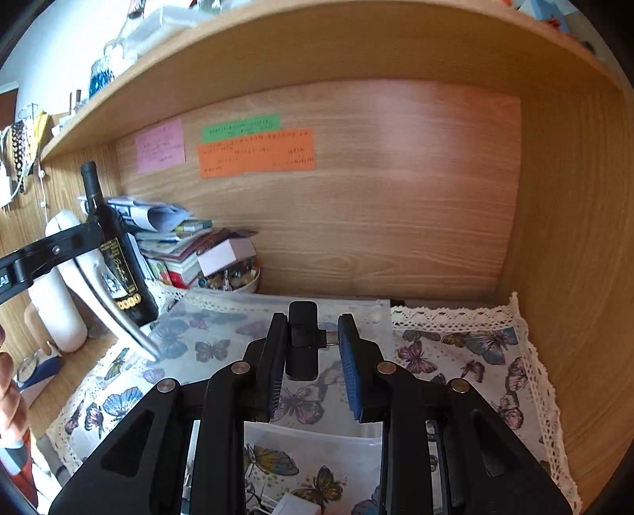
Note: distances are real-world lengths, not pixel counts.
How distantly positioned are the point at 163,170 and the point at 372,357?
482 mm

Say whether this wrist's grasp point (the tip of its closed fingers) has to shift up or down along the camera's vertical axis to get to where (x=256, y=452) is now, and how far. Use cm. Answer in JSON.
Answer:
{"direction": "down", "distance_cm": 13.9}

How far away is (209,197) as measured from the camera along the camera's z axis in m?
0.394

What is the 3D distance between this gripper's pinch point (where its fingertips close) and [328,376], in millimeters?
156

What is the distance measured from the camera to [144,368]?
255mm

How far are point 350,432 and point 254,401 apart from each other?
7.14 inches

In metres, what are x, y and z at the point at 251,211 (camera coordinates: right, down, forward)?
(-0.098, -0.084, 0.388)

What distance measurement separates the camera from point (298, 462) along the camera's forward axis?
0.542ft

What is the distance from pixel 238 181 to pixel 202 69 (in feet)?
0.719

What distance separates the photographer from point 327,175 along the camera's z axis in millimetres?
331

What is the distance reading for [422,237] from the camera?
13.25 inches

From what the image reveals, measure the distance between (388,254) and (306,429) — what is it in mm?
270

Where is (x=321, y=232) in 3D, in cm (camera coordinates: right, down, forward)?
(1.6, -4.7, 37.5)

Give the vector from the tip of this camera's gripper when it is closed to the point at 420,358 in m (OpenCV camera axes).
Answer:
(0.130, 0.078, 0.130)

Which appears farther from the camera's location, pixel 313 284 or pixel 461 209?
pixel 313 284

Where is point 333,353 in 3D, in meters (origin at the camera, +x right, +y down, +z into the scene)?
(0.028, 0.111, 0.285)

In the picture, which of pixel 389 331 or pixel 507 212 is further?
pixel 507 212

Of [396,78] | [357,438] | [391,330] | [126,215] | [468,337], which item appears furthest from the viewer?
[126,215]

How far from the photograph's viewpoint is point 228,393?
61 mm

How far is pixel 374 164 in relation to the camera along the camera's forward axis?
30.7cm

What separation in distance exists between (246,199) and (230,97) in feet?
0.552

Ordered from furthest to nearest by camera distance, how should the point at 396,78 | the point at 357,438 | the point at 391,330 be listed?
1. the point at 396,78
2. the point at 391,330
3. the point at 357,438

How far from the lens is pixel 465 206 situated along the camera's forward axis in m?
0.295

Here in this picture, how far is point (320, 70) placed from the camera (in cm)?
21.1

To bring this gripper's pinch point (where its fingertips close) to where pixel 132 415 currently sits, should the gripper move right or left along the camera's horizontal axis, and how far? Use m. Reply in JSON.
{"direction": "left", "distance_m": 0.052}

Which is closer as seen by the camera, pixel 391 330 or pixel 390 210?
pixel 391 330

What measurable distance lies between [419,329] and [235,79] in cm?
38.5
